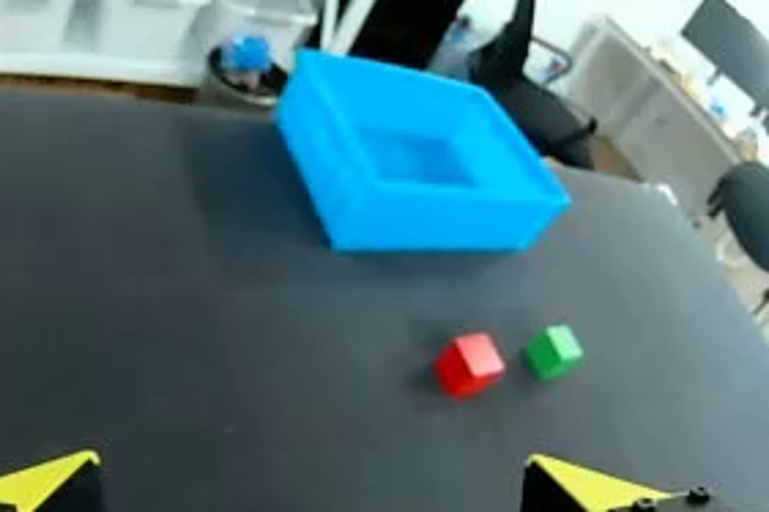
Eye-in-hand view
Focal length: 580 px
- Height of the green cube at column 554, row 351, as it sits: 29 millimetres
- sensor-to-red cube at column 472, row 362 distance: 363 millimetres
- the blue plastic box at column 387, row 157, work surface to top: 70 millimetres
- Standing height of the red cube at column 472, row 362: 29 millimetres
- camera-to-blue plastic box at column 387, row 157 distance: 537 millimetres
